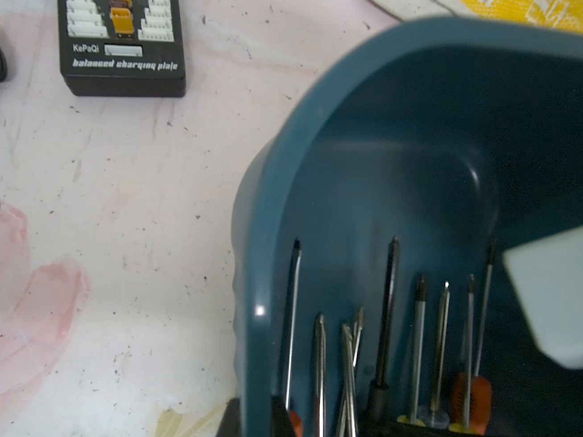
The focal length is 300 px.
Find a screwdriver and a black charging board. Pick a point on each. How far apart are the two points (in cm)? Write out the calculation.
Screwdriver: at (378, 394), depth ~ 15.4 cm
Black charging board: at (116, 61), depth ~ 17.4 cm
Gap across the image ~ 22.3 cm
Depth gap = 17.4 - 15.4 = 2.0 cm
Total distance = sqrt(gap across the image**2 + depth gap**2) = sqrt(22.3**2 + 2.0**2) = 22.4 cm
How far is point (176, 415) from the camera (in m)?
0.169
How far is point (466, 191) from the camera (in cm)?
16.4
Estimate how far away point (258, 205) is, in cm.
6.8
